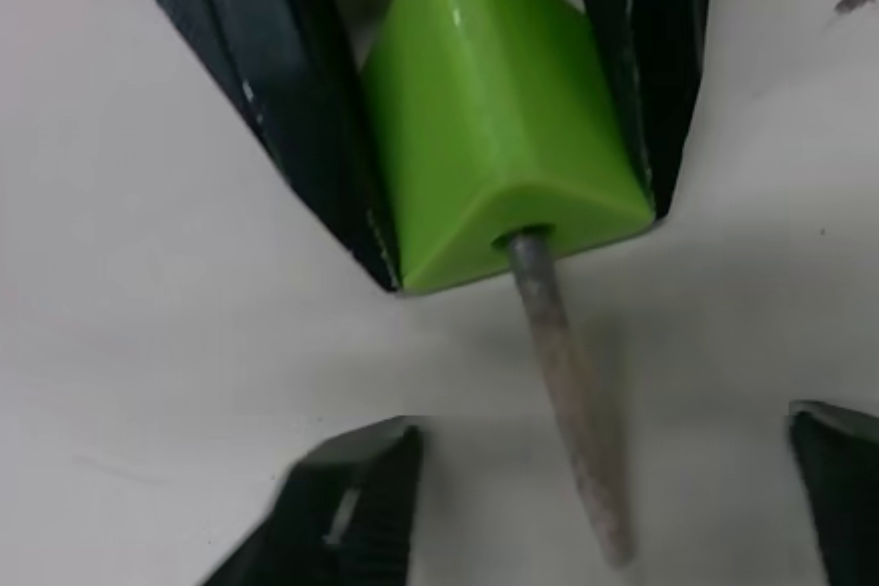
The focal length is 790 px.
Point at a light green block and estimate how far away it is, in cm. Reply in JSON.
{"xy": [498, 133], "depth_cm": 7.6}
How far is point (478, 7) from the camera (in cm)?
7.6
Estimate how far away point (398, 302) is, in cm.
10.1
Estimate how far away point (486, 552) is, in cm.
10.0
